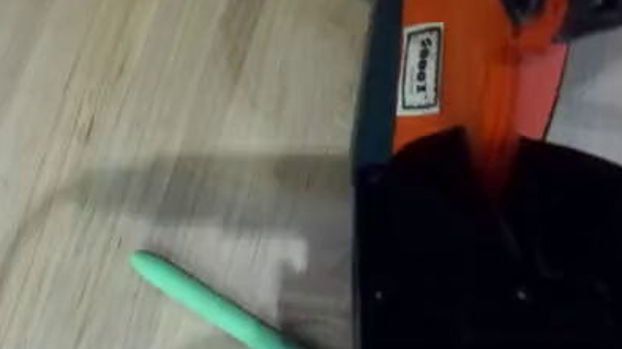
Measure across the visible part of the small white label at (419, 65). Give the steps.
Physical span ≈ 3.2 cm
Edge pixels: (417, 114), (422, 24)
Apparent span = √((422 − 417)² + (114 − 24)²) = 90 px
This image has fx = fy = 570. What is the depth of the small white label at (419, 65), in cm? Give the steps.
Distance = focal length × physical span / apparent span = 570 × 3.2 / 90 = 20.3 cm
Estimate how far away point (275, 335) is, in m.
0.23
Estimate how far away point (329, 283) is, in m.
0.25
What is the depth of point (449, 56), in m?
0.20
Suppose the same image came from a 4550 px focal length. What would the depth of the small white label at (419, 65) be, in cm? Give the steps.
Distance = focal length × physical span / apparent span = 4550 × 3.2 / 90 = 161.8 cm
